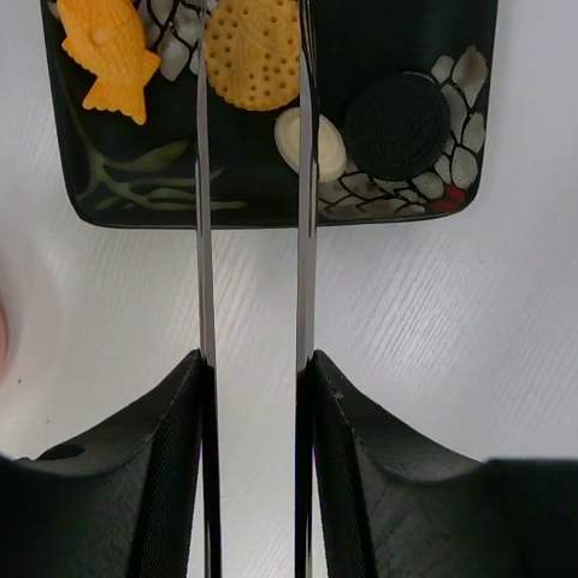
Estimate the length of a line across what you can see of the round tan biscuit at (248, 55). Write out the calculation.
Real size ~ 4.1 cm
Edges: (204, 55), (299, 55)
Apparent size = 299 - 204 = 95 px
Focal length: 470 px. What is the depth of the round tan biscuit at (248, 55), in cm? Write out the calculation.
Distance = focal length * real size / apparent size = 470 * 4.1 / 95 = 20.3 cm
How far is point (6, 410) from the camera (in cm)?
28.1
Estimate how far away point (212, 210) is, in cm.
22.3
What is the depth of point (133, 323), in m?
0.26
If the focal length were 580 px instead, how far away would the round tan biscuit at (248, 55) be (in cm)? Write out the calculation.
Distance = focal length * real size / apparent size = 580 * 4.1 / 95 = 25.0 cm
